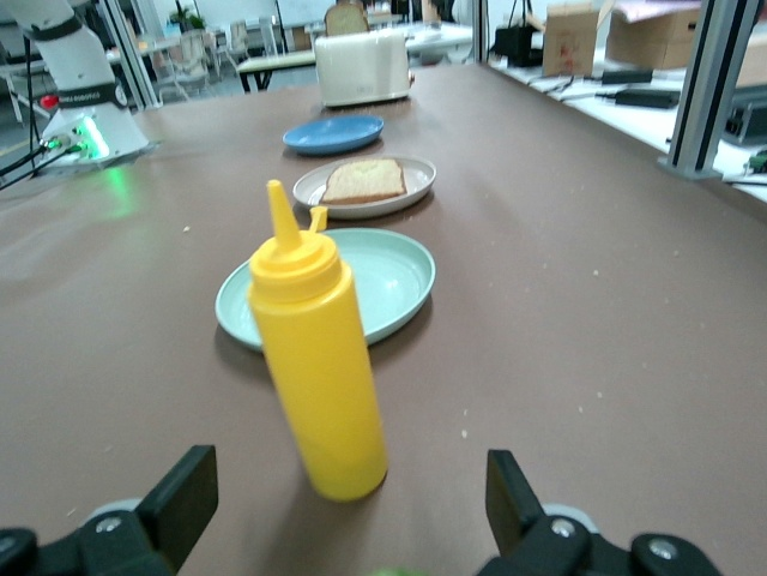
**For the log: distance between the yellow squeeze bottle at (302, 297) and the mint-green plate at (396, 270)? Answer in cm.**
Just about 27.4 cm.

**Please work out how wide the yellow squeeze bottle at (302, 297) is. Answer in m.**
It measures about 0.045 m.

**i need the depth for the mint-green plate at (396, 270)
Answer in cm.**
It's 45.6 cm away.

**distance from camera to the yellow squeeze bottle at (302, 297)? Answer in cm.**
Maybe 18.7 cm.

